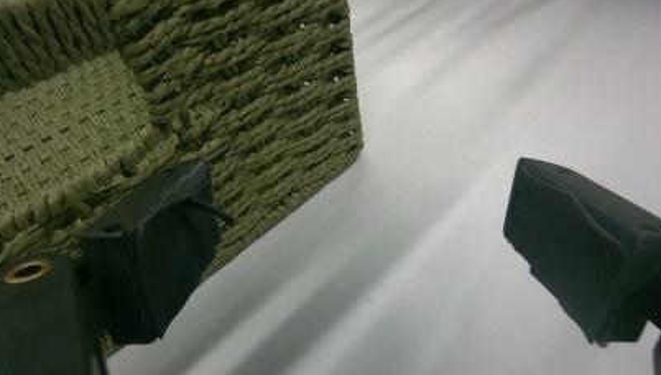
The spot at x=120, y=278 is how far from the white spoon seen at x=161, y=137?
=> Not visible
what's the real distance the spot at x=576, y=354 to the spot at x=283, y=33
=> 15.5 centimetres
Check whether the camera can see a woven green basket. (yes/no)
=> Yes
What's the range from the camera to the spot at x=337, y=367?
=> 12.9 centimetres
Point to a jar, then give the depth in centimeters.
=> No jar in this image
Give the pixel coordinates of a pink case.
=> Not in this picture
